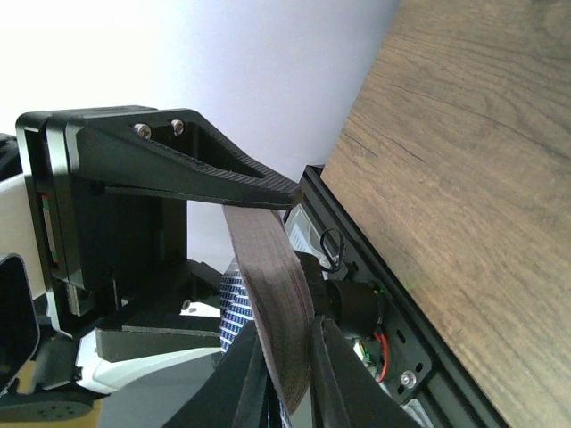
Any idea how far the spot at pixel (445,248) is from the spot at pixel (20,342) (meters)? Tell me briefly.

approx 0.331 metres

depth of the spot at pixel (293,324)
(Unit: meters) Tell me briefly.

Its depth is about 0.088 metres.

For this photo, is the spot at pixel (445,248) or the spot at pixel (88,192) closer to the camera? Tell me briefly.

The spot at pixel (88,192) is closest.

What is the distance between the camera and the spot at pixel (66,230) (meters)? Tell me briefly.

Close to 0.132 metres.

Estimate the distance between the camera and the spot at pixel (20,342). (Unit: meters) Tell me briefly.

Estimated at 0.124 metres.

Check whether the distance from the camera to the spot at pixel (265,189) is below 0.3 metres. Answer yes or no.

Yes

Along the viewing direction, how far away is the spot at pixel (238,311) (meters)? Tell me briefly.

The camera is 0.130 metres from the spot at pixel (238,311).

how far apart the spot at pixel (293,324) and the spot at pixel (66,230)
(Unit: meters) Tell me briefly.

Best guess: 0.099 metres.

